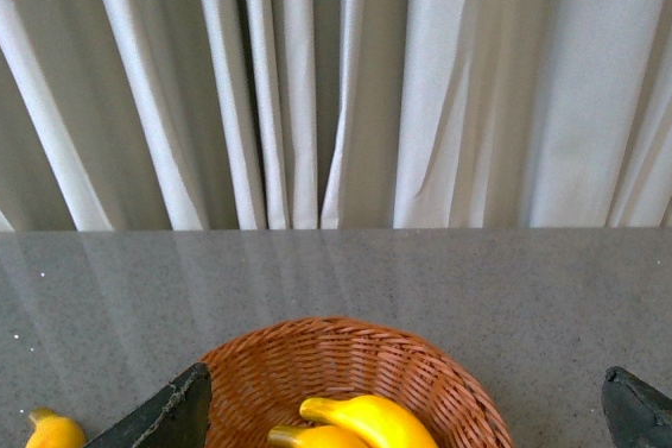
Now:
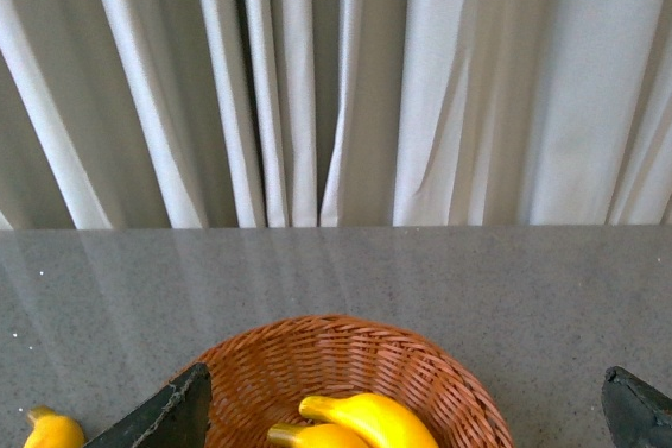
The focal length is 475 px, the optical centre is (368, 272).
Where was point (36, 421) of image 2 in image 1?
[37, 422]
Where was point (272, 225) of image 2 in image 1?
[273, 227]
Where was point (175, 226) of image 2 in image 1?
[175, 228]
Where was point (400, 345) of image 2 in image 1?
[401, 347]
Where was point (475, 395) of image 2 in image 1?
[475, 397]
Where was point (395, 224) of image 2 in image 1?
[396, 226]
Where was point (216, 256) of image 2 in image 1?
[217, 257]
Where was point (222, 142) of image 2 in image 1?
[223, 144]
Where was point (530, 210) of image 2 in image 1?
[530, 213]
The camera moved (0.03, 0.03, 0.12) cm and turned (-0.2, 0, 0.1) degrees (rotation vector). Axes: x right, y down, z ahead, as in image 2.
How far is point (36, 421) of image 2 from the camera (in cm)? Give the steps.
Same point in image 1: (37, 422)
Lens distortion: small
With the camera's turn undone = (37, 422) rotated by (0.2, 0, -0.1) degrees = (38, 421)
Shift in x = 38 − 36 = 2 px, too small to triangulate
Depth by eye ≈ 36.3 cm
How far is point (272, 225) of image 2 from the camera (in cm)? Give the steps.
Same point in image 1: (273, 227)
Lens distortion: small
With the camera's turn undone = (273, 227) rotated by (0.2, 0, -0.1) degrees = (273, 225)
Shift in x = 273 − 272 = 1 px, too small to triangulate
Depth by eye ≈ 66.2 cm
